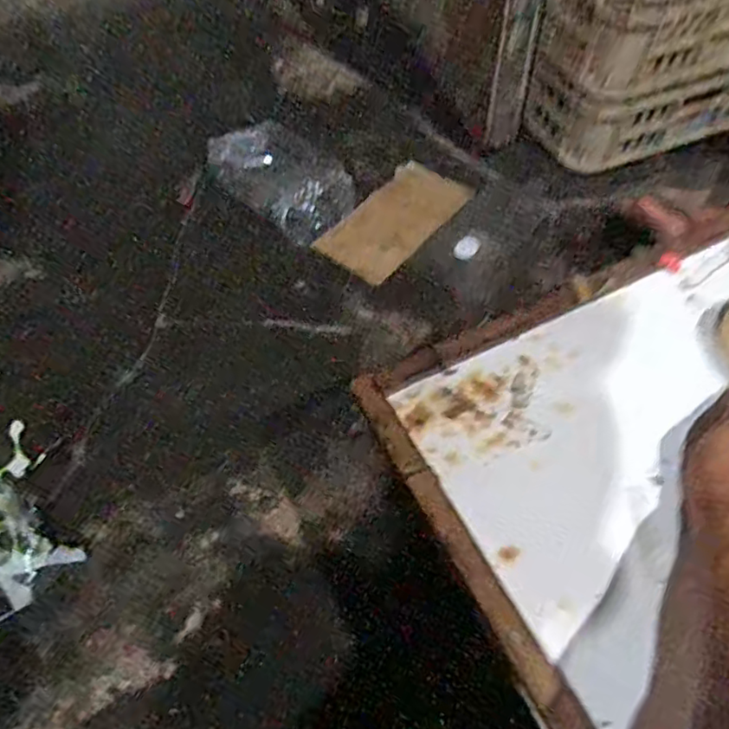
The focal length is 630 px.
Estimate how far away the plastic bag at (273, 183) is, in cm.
92.6
